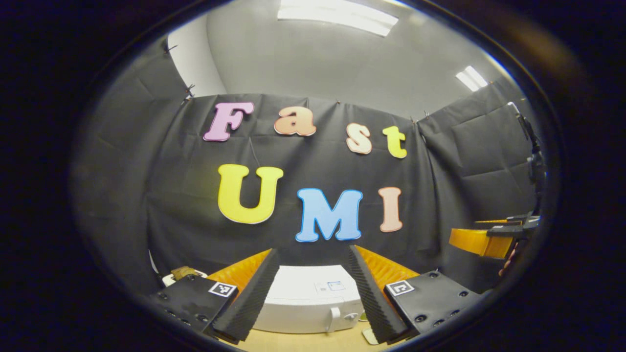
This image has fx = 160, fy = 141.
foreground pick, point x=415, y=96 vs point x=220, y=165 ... point x=220, y=165
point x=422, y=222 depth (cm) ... 82.5
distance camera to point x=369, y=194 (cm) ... 87.5
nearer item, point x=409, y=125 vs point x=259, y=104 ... point x=259, y=104
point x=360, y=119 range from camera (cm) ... 108.3
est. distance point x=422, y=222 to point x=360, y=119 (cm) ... 96.3
